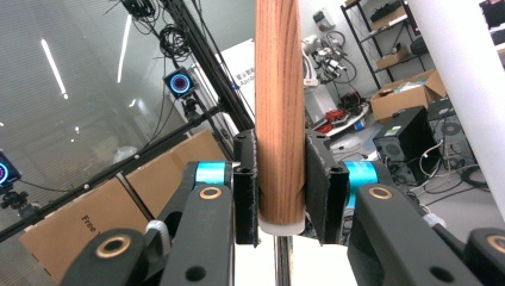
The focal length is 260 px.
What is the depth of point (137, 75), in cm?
269.1
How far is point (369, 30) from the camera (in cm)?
294.3
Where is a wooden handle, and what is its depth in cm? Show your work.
Position in the image: (279, 74)
Opposite edges: (255, 112), (303, 112)
Size in pixels = 303 - 255 = 48 px
Physical size ≈ 1.8 cm
Distance = focal length · physical size / size in pixels = 260 · 1.8 / 48 = 9.8 cm
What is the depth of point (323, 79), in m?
2.91
